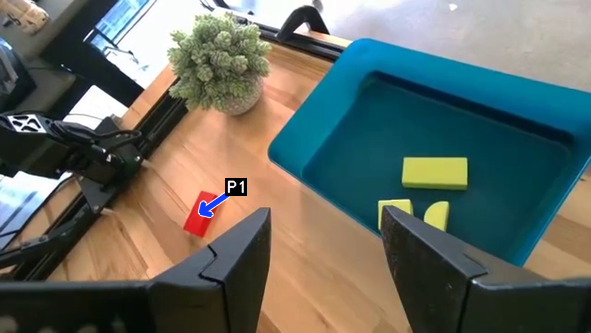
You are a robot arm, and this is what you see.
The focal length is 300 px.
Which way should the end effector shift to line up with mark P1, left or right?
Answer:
left
